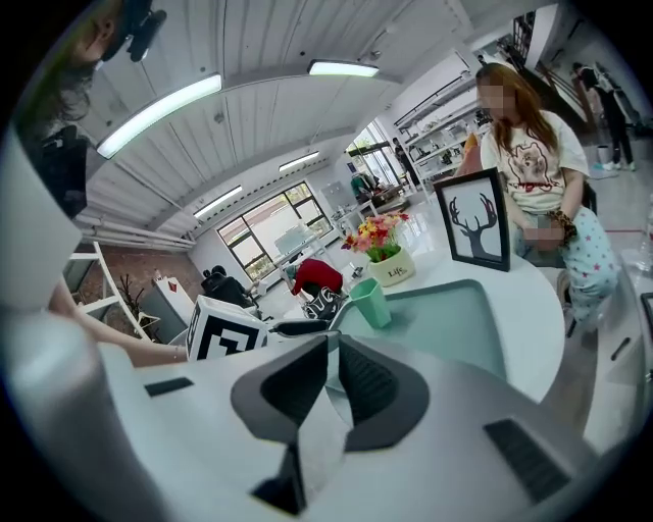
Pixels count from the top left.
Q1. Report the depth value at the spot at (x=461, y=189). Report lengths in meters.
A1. Approx. 0.241 m

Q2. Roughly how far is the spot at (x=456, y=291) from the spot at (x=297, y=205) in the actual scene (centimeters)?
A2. Approx. 504.9 cm

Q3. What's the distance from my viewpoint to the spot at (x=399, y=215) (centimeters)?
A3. Approx. 39.9 cm

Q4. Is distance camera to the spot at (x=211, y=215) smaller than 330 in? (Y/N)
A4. Y

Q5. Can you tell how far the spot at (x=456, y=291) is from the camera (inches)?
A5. Approx. 10.3 in

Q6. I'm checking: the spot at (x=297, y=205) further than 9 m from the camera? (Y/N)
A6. N

